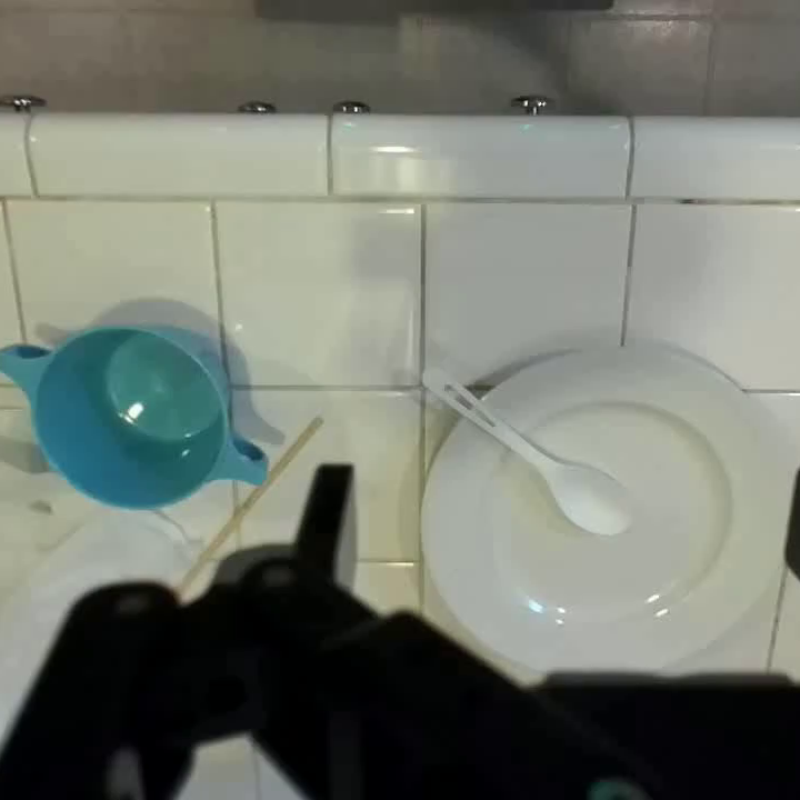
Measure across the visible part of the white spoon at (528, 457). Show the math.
Actual span ~ 14.1 cm
Edge pixels: (433, 393), (629, 524)
Apparent span = sqrt((629 - 433)**2 + (524 - 393)**2) = 236 px
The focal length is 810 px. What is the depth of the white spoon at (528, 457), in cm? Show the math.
Depth = focal length * actual span / apparent span = 810 * 14.1 / 236 = 48.4 cm
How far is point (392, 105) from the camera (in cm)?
110.2
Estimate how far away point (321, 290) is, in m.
0.45
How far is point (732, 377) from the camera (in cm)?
46.2
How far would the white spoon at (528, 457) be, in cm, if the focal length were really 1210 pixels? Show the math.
Depth = focal length * actual span / apparent span = 1210 * 14.1 / 236 = 72.3 cm
